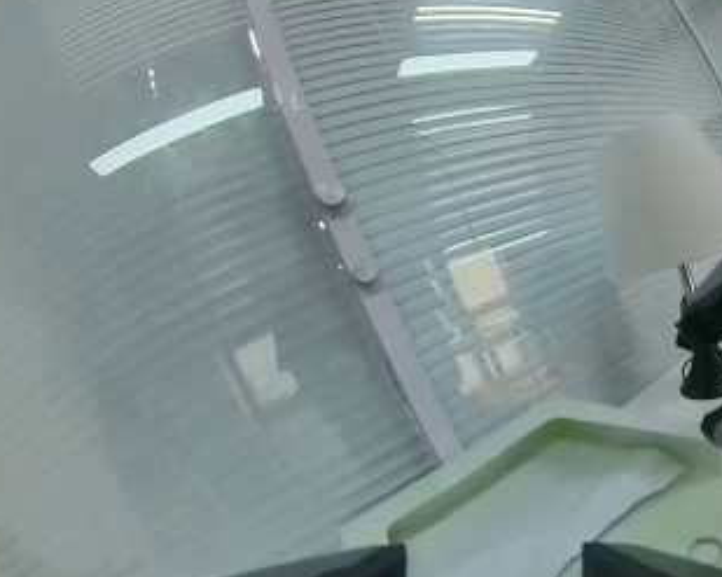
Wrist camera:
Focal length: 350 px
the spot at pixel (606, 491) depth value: 21.9 centimeters.
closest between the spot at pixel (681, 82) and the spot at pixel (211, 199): The spot at pixel (211, 199).
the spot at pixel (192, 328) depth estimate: 42.1 centimeters.
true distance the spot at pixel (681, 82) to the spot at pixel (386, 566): 103.3 centimeters.
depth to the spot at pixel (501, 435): 34.0 centimeters.
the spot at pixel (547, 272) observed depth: 45.7 centimeters.
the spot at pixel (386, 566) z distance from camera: 7.2 centimeters.
